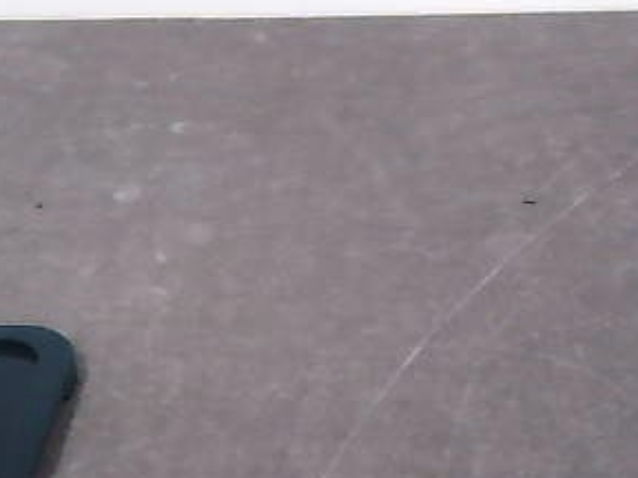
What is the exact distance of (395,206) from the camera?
1.540ft

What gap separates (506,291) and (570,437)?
9.0 cm

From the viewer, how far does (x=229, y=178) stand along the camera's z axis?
0.495m

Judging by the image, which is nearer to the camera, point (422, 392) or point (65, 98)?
point (422, 392)

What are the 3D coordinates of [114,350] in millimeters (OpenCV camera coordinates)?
(-76, 41, 364)

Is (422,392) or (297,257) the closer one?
(422,392)

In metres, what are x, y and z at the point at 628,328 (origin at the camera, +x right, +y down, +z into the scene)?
(0.115, 0.034, 0.382)

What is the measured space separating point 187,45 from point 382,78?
139 millimetres

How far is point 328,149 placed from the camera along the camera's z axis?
526 mm

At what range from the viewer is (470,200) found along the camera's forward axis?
47.7cm

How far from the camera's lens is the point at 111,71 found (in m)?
0.629

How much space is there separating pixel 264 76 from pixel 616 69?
8.39 inches

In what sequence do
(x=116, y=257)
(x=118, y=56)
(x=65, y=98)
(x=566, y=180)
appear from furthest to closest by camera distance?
(x=118, y=56)
(x=65, y=98)
(x=566, y=180)
(x=116, y=257)

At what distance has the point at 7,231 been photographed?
446 mm

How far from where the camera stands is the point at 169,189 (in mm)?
484

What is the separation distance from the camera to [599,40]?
68.0 cm

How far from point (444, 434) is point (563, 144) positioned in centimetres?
25.0

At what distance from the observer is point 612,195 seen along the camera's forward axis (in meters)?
0.480

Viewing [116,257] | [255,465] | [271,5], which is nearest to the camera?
[255,465]

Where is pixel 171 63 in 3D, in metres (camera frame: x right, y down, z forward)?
(-0.094, -0.112, 0.646)

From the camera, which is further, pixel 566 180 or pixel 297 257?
pixel 566 180

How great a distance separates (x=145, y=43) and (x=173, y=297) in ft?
1.066

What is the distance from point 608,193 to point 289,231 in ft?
0.501
